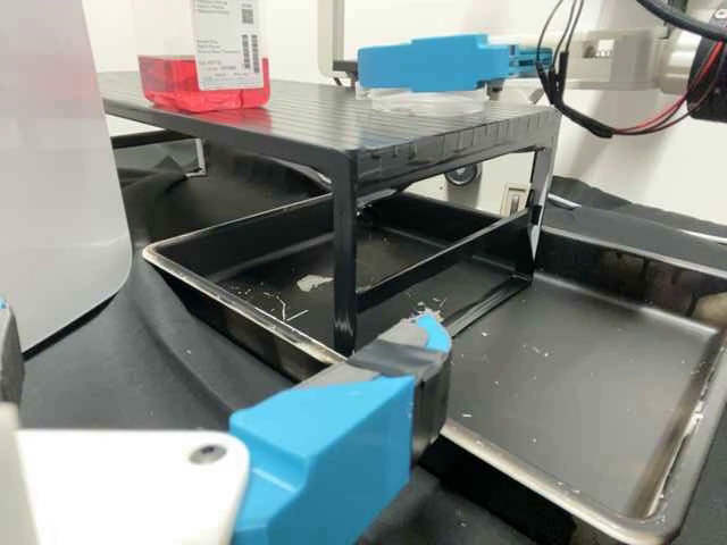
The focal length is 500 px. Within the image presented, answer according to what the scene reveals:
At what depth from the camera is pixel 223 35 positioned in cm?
33.1

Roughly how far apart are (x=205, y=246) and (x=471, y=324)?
0.740 feet

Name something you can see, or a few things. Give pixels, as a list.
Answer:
- petri dish [426,105]

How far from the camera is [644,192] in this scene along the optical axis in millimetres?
704

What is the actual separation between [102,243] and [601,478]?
13.93 inches

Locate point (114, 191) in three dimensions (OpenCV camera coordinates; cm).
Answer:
(-18.1, -6.1, 37.7)

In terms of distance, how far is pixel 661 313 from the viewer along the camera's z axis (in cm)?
39.5

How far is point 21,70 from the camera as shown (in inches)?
11.85

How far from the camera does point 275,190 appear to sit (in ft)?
2.242

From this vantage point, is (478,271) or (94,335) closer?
(94,335)

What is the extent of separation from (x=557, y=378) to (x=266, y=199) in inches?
17.28

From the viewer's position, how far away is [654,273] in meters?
0.394

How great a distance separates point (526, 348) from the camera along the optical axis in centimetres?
35.4

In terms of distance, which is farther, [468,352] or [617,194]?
[617,194]

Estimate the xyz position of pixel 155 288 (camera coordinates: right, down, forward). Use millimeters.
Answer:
(-142, 10, 352)

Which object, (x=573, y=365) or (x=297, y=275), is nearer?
(x=573, y=365)

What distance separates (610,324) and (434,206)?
0.669 feet

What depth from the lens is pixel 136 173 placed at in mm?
722
